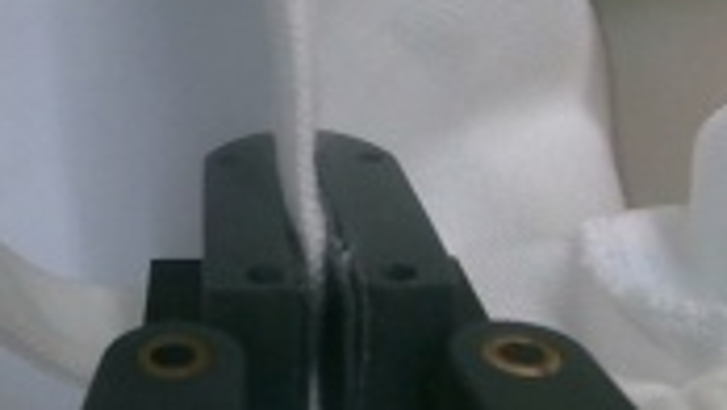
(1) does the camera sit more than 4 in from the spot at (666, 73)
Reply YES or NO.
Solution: YES.
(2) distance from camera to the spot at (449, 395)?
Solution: 2.9 in.
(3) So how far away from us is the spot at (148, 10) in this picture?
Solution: 8.0 in.
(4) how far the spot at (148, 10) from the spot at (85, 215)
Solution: 2.2 in.
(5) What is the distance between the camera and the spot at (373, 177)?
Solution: 3.8 in.
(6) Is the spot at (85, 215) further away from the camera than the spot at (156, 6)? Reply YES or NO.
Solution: NO.
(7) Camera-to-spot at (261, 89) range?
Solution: 7.7 in.
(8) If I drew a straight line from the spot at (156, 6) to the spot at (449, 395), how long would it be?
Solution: 6.1 in.
